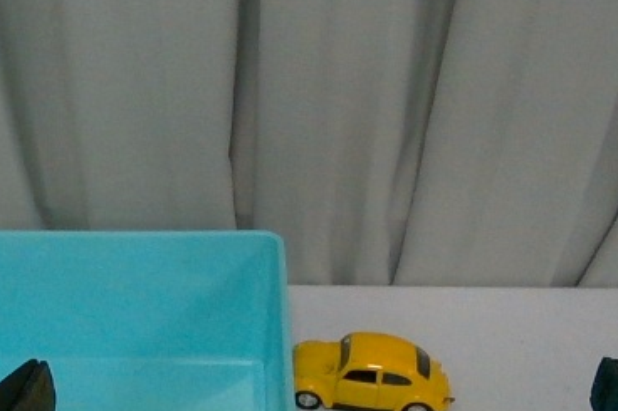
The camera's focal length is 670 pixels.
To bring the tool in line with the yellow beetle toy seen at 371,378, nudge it right.
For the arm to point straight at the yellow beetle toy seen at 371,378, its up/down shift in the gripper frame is 8.7 in down.
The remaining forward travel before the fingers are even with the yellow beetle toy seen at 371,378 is 9.2 in.
